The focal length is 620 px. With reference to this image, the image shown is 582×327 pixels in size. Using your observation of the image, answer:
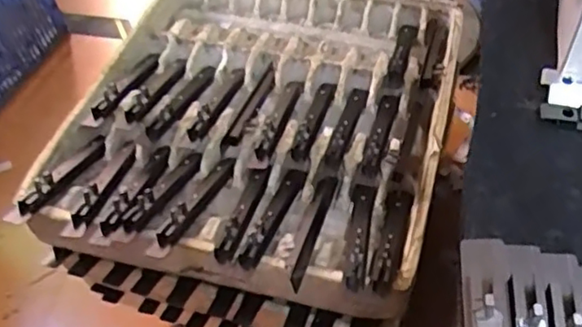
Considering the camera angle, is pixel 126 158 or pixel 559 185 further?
pixel 126 158

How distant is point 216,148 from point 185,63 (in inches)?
7.50

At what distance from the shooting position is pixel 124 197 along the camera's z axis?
770 mm

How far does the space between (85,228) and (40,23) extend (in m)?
1.13

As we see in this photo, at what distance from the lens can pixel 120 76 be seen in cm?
96.1

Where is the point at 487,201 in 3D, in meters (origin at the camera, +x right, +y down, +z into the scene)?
(0.128, 0.025, 0.394)

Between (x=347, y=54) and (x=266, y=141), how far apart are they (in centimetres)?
24.0

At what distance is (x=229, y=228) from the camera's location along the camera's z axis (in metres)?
0.73

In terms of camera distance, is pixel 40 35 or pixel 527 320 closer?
pixel 527 320

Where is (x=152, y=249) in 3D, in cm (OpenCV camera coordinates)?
(-15.7, 9.7, 72.6)

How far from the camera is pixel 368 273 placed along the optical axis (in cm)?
69.6

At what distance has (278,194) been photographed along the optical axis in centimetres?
82.2

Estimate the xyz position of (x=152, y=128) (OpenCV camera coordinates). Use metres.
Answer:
(-0.186, -0.047, 0.858)

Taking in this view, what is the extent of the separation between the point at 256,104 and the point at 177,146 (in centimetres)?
13.1

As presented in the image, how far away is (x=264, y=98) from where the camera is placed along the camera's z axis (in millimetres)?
926

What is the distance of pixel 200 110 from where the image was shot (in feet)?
2.88

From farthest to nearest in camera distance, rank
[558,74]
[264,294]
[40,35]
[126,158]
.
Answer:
[40,35] > [126,158] > [264,294] > [558,74]

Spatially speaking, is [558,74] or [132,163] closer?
[558,74]

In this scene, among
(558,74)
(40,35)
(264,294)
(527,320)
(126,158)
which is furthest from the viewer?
(40,35)

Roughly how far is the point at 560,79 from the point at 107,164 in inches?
25.23

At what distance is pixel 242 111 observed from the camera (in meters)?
0.89

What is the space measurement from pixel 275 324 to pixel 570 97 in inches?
21.76

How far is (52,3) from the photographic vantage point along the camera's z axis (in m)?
1.71
